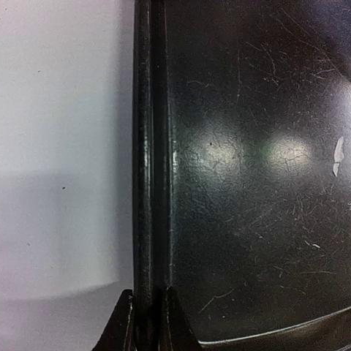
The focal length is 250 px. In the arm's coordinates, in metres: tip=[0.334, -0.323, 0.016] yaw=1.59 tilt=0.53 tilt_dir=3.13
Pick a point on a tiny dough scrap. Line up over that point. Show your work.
Tiny dough scrap: pixel (338, 157)
Going straight down, the gripper lands at: (147, 300)
Offset right in the image: about 0.107 m
Offset up in the image: about 0.062 m
Image right, in the arm's axes = (cos(yaw), sin(yaw)) = (cos(1.59), sin(1.59)) = (-0.019, 1.000)
Image up, in the arm's axes = (-sin(yaw), cos(yaw)) = (-1.000, -0.019)
Move = offset right * image right + offset up * image up = 0.107 * (-0.019, 1.000) + 0.062 * (-1.000, -0.019) = (-0.064, 0.106) m
New position = tip + move = (0.334, -0.323) + (-0.064, 0.106) = (0.270, -0.217) m
Length of the move = sqrt((-0.064)^2 + 0.106^2) = 0.124 m
Lined up before the move (within 0.02 m)? 0.124 >= 0.02, so no
